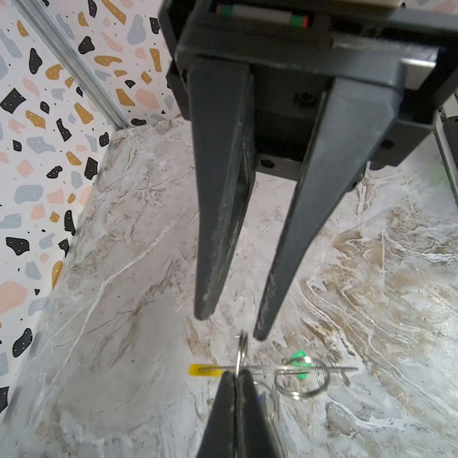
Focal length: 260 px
<question>How much farther forward along the tool axis is the green tag at [300, 353] than the fingertips, in inches? Number only.</question>
<answer>7.2</answer>
<question>If you want to line up with the green tag at [300, 353], is it a left or a right move?</question>
<answer>right</answer>
